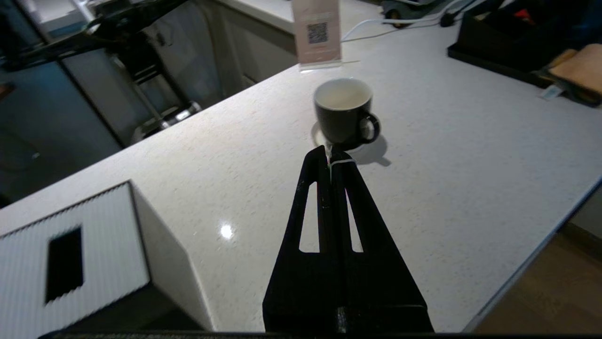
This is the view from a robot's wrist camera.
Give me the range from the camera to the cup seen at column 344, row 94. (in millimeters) 505 millimeters
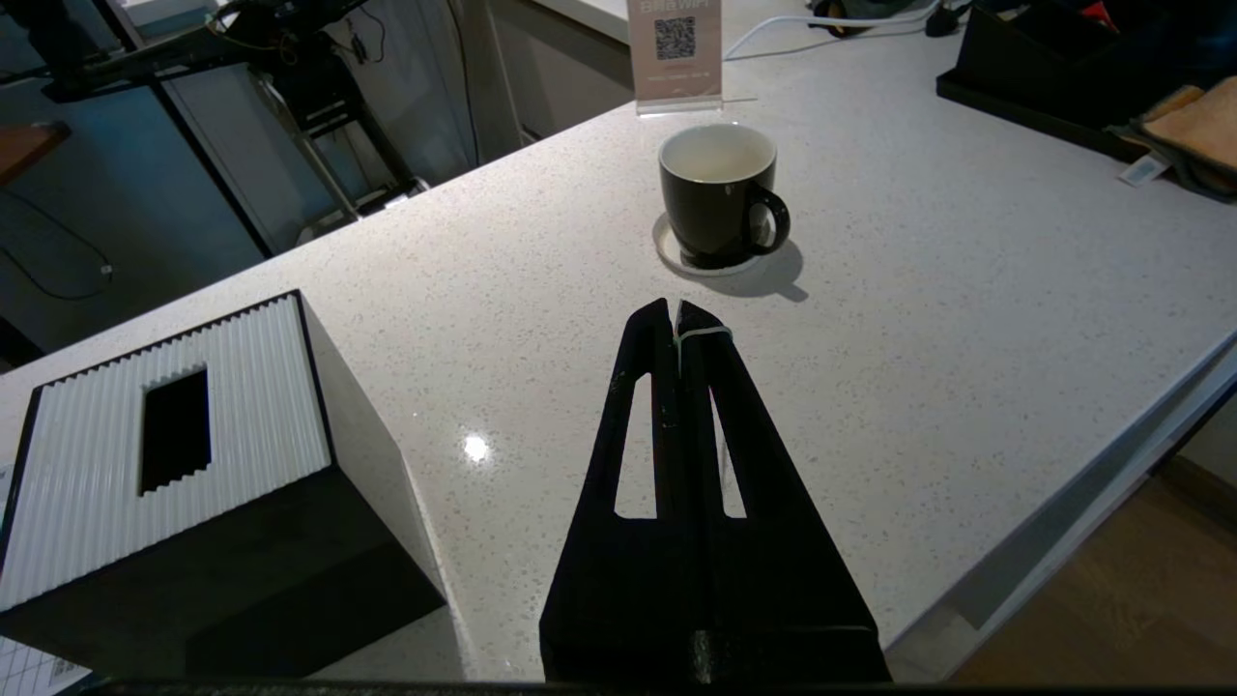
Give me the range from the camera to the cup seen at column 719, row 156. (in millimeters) 523 millimeters
